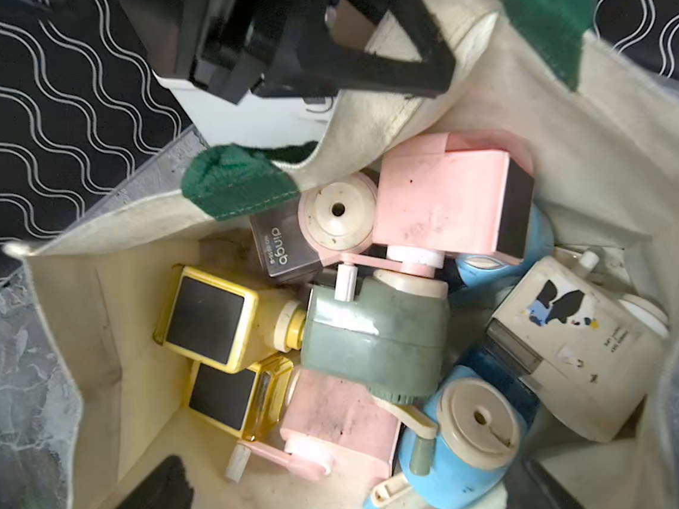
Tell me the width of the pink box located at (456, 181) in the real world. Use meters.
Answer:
Measured across, the pink box located at (456, 181) comes to 0.087 meters.
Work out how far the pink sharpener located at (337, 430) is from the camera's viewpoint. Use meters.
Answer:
From where the picture was taken, the pink sharpener located at (337, 430) is about 0.260 meters away.
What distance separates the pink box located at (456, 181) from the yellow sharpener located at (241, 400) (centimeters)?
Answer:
From the pink box located at (456, 181) to the yellow sharpener located at (241, 400) it is 18.7 centimeters.
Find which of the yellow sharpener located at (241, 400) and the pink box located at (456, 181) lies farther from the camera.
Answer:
In terms of distance to the camera, between the yellow sharpener located at (241, 400) and the pink box located at (456, 181) the larger belongs to the yellow sharpener.
